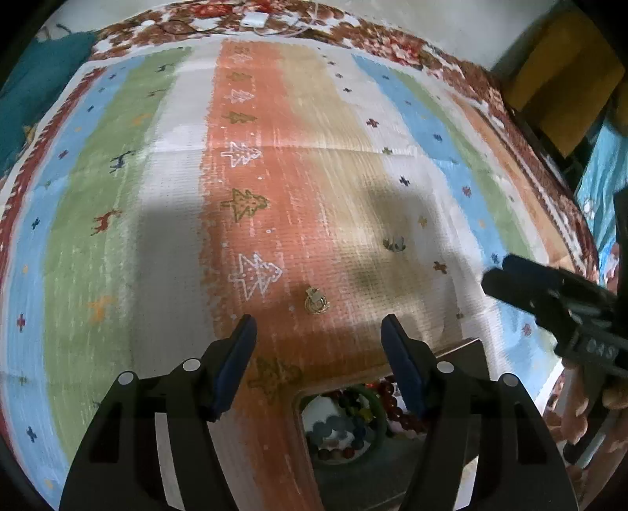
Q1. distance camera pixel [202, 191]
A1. Roughly 20.1 cm.

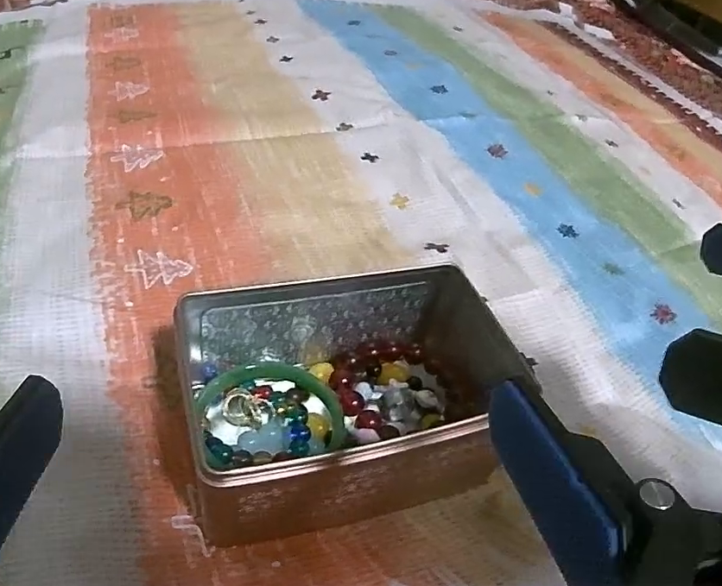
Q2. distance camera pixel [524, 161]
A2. Roughly 49.7 cm.

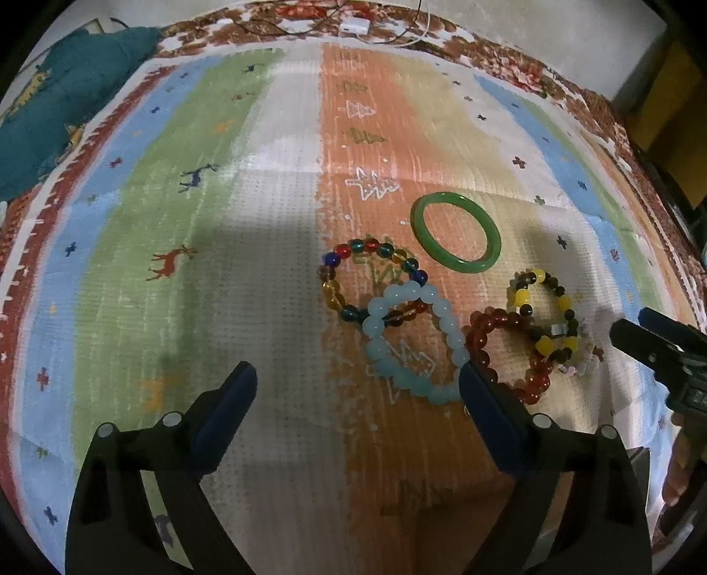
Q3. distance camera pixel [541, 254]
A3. Roughly 20.4 cm.

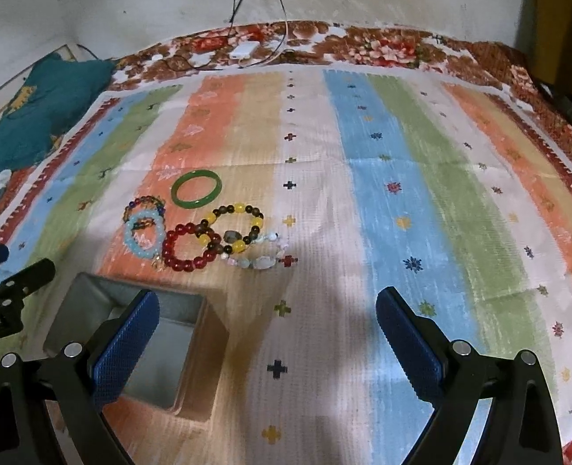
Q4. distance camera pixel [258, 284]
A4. Roughly 26.7 cm.

